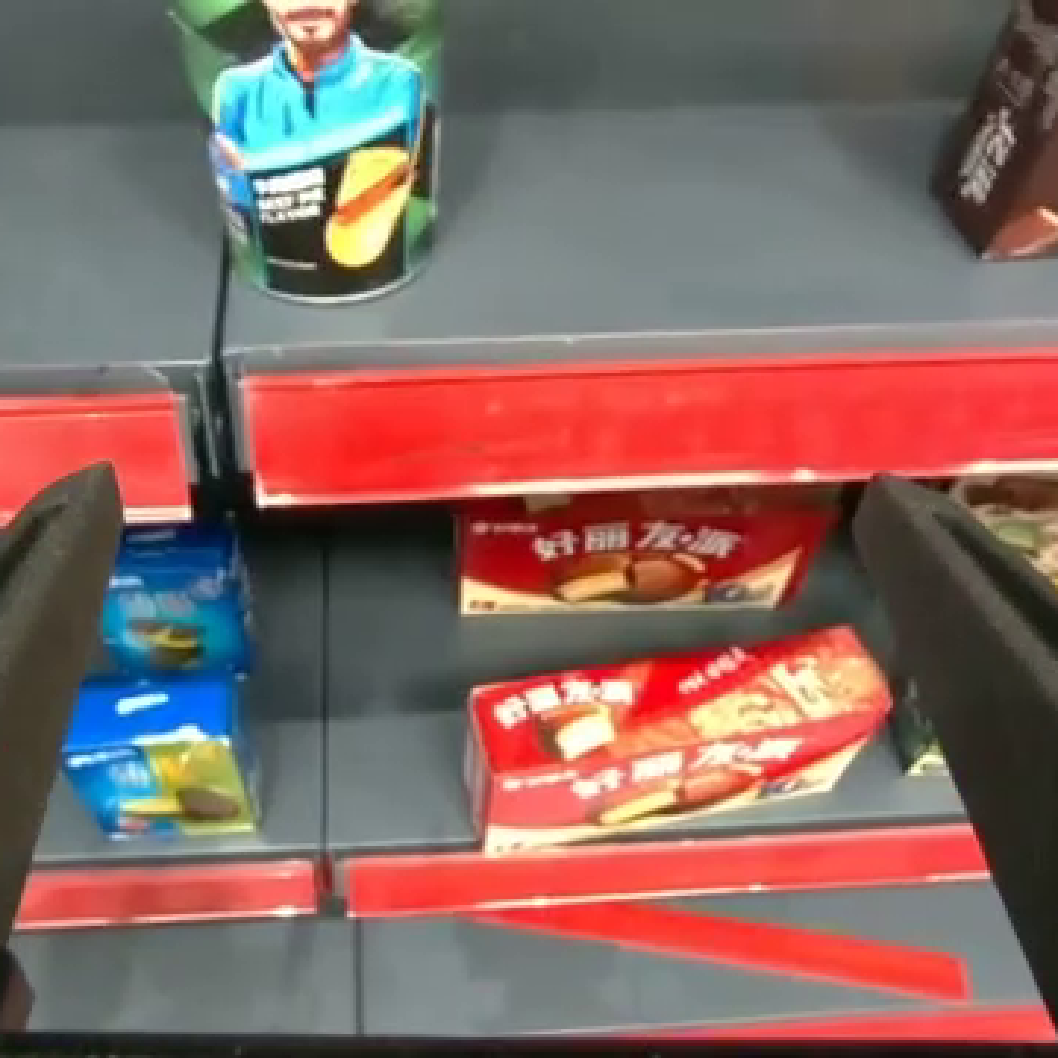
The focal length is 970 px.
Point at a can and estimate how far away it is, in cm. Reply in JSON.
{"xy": [310, 72], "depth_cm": 25.9}
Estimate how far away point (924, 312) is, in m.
0.302
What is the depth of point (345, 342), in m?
0.303
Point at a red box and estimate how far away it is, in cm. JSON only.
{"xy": [645, 745], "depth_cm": 53.0}
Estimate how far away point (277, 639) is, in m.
0.685
